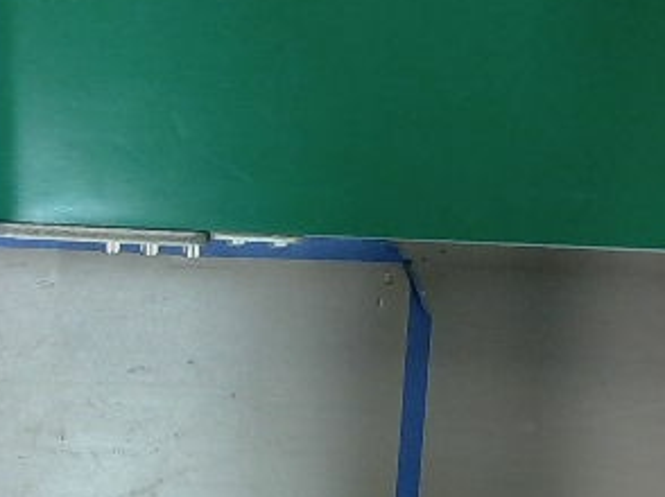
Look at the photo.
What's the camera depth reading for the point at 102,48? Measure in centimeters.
Approx. 36.1 centimetres.
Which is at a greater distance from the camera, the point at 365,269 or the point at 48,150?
The point at 365,269.
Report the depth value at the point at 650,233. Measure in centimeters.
Approx. 37.2 centimetres.
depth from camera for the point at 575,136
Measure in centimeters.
Approx. 36.9 centimetres.
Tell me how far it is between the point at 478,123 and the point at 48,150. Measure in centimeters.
Approx. 14.7 centimetres.
